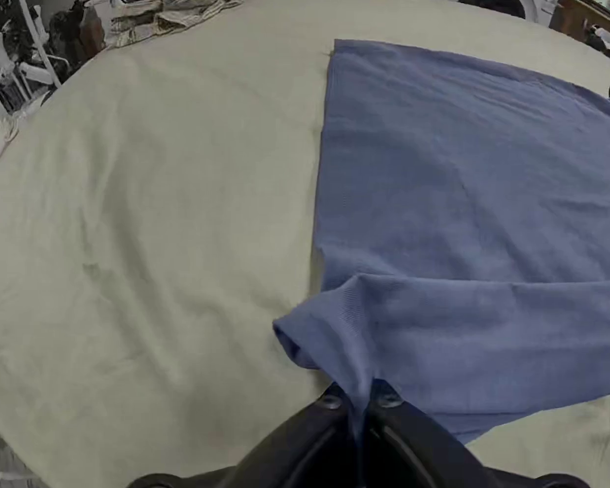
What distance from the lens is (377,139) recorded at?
194mm

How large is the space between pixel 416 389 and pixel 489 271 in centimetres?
8.1

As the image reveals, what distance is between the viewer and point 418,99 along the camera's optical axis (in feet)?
0.714

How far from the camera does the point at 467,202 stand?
161 mm

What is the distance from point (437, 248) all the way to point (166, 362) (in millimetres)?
174

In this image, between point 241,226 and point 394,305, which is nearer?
point 394,305

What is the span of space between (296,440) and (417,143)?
197 millimetres

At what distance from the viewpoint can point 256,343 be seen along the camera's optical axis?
5.63 inches

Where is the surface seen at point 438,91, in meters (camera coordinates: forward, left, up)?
(0.225, -0.122, 0.150)

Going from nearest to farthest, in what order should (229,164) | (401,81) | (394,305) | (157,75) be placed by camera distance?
(394,305) → (229,164) → (401,81) → (157,75)

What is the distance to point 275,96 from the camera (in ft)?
0.784

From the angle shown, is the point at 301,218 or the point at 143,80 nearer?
the point at 301,218

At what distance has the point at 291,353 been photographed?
13.5 cm

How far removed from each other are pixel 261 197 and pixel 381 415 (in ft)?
0.465

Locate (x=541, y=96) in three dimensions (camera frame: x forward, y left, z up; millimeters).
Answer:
(223, -272, 187)

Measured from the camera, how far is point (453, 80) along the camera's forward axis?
237 mm

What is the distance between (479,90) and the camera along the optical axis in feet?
0.741

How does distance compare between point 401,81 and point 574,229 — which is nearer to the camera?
point 574,229

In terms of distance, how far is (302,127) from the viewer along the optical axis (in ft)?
0.687

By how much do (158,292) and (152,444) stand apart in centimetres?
9.4

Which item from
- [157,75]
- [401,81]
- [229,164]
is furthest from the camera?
[157,75]

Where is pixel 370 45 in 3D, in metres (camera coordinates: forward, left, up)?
(0.287, -0.070, 0.248)

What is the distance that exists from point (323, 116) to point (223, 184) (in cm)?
9.7
